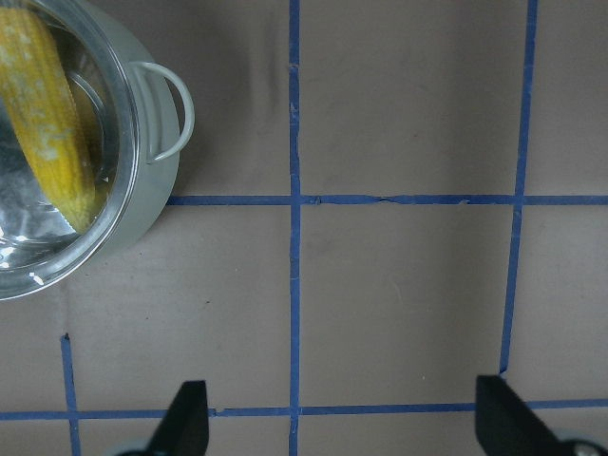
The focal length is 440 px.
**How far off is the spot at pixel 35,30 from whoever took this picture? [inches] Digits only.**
13.3

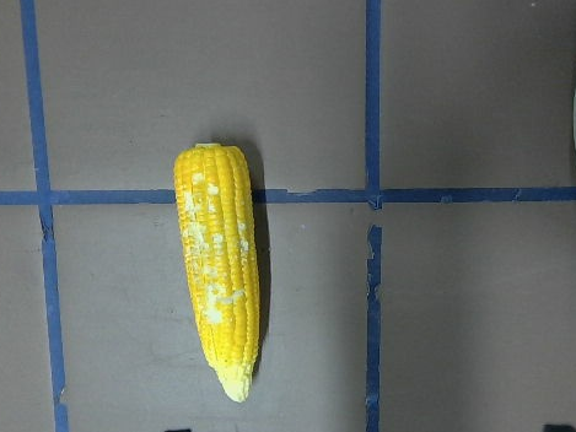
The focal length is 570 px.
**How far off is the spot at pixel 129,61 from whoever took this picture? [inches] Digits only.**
16.1

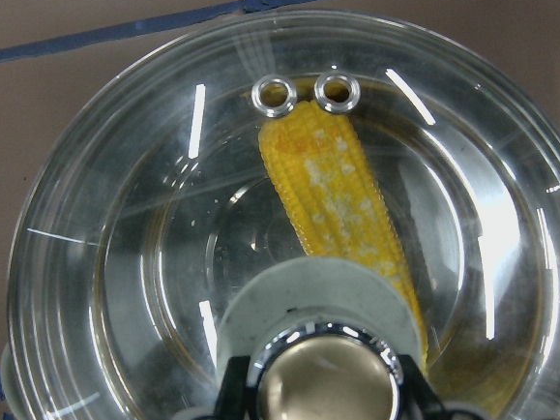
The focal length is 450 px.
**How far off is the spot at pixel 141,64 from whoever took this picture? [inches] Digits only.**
7.1

